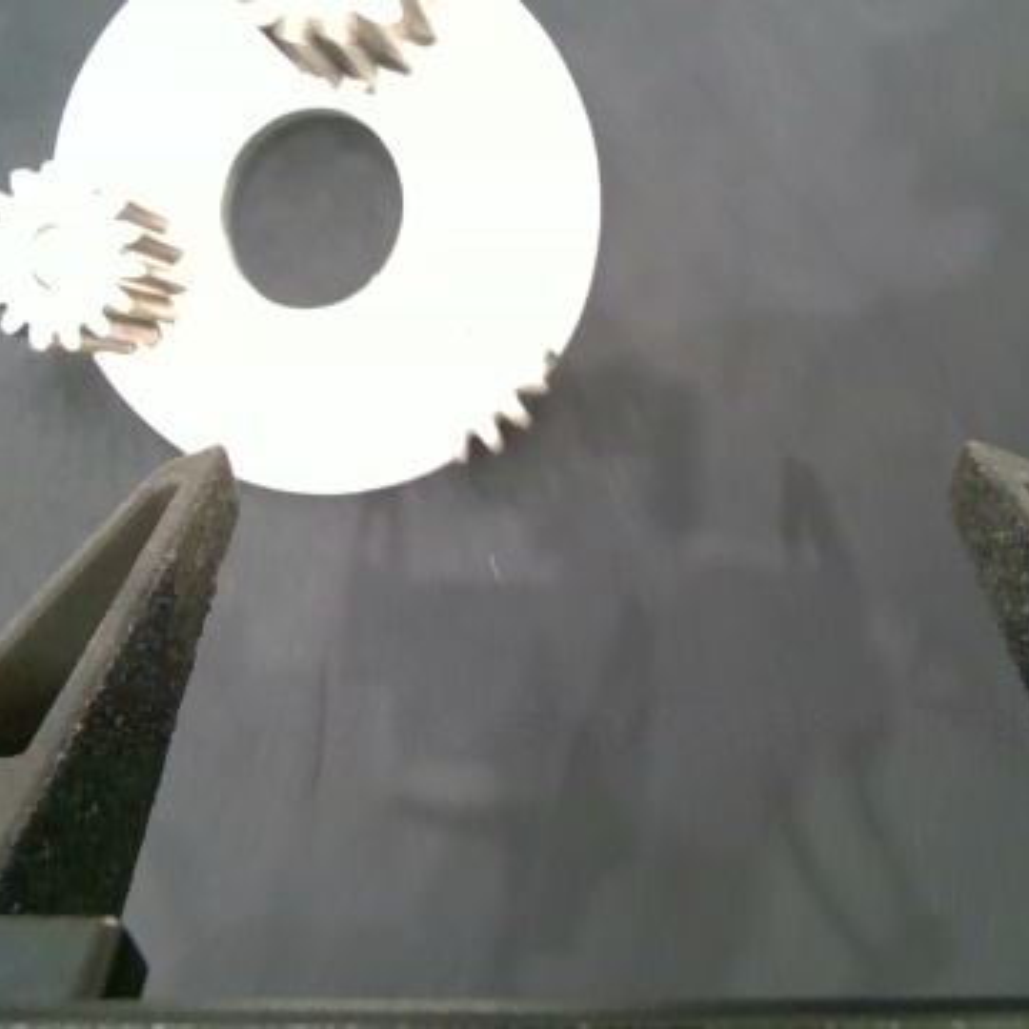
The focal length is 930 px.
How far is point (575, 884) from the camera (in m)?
0.246
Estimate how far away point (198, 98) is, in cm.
22.5
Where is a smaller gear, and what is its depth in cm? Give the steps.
Pixel: (78, 258)
Endpoints: (38, 346), (107, 199)
Span in pixels = √((107 - 38)² + (346 - 199)²) = 162 px
Actual span ≈ 3.7 cm
Depth = focal length · actual span / span in pixels = 930 · 3.7 / 162 = 21.2 cm
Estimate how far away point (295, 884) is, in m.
0.256
